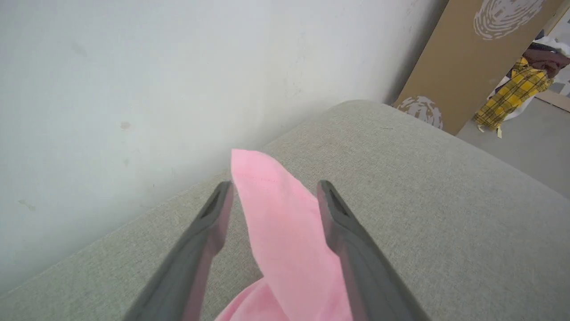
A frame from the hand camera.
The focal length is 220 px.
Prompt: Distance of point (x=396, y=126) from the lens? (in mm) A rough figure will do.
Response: 377 mm

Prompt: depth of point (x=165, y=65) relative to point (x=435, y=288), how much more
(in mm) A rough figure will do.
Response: 68 mm

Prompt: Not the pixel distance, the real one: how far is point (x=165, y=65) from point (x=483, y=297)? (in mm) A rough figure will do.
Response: 387 mm

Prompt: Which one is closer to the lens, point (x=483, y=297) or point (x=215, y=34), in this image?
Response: Point (x=483, y=297)

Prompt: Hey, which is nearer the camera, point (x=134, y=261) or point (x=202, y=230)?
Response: Point (x=202, y=230)

